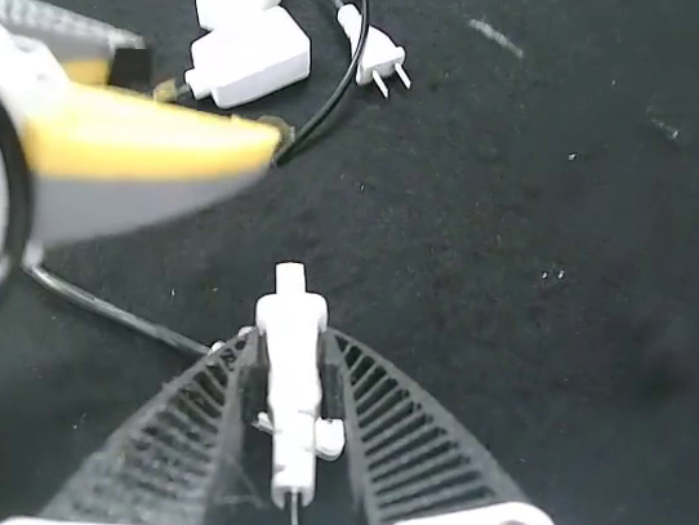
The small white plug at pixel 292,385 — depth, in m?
0.119 m
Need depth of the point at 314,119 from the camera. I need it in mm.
260 mm
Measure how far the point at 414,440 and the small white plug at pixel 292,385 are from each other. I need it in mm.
34 mm
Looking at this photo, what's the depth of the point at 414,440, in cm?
9.4 cm
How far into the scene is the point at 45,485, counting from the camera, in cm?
19.8 cm
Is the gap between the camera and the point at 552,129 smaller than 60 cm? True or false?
true
